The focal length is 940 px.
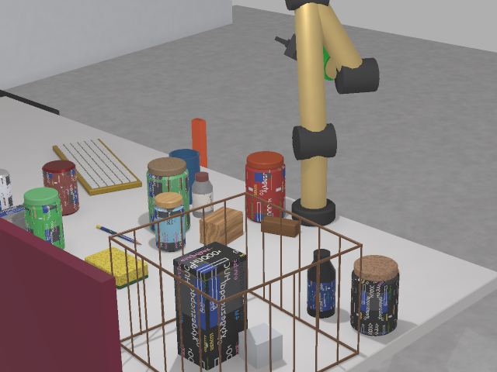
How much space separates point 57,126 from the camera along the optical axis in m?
2.708

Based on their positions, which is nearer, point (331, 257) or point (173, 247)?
point (331, 257)

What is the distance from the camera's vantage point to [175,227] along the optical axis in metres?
1.906

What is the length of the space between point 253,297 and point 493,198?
2.501 metres

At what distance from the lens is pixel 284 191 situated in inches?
80.86

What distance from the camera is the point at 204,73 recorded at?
19.662 ft

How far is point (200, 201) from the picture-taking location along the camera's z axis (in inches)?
81.54

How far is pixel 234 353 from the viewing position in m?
1.557

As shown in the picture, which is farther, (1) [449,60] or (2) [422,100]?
(1) [449,60]

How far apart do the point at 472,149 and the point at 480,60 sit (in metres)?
1.768

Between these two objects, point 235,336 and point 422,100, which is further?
point 422,100

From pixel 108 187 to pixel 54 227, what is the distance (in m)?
0.346

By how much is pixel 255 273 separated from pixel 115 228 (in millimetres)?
375

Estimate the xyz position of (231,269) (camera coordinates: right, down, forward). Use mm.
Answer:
(-27, 133, 1498)

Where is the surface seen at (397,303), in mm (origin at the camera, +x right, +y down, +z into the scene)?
(254, 201, 1607)

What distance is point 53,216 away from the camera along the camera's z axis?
188.9 centimetres

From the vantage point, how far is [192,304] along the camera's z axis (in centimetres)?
149.8

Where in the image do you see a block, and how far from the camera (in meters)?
[217, 226], 1.923 meters
